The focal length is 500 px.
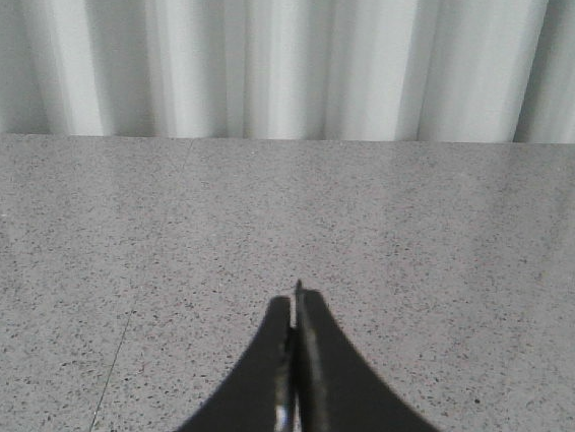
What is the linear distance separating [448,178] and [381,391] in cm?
56.0

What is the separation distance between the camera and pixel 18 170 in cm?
57.4

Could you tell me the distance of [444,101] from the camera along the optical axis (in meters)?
0.69

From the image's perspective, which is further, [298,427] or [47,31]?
[47,31]

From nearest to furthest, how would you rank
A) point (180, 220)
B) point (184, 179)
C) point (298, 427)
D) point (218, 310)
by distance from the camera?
point (298, 427) < point (218, 310) < point (180, 220) < point (184, 179)

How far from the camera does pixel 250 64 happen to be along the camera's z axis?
2.124 feet

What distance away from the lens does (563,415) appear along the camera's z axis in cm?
32.5

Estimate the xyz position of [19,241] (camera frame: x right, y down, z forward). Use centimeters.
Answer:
(-24.3, 2.3, 45.9)

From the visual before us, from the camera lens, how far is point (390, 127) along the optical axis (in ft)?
2.24

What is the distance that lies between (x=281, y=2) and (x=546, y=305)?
1.414 feet

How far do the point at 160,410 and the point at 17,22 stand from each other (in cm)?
52.3

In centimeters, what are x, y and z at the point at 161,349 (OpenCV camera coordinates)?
(-8.8, 9.3, 35.6)

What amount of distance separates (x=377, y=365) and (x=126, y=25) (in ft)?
1.62

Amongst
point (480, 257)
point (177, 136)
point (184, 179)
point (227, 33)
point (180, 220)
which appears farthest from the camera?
point (177, 136)

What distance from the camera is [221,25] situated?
2.005ft

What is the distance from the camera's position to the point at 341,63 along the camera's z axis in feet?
2.16

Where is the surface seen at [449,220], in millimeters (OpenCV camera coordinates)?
(167, 4, 519)

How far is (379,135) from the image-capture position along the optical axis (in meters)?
0.69

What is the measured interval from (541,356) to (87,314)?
0.33 m

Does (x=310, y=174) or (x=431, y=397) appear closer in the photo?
(x=431, y=397)

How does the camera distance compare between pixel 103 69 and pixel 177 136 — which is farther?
pixel 177 136

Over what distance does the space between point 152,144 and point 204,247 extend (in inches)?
9.62

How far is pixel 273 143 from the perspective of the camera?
665mm
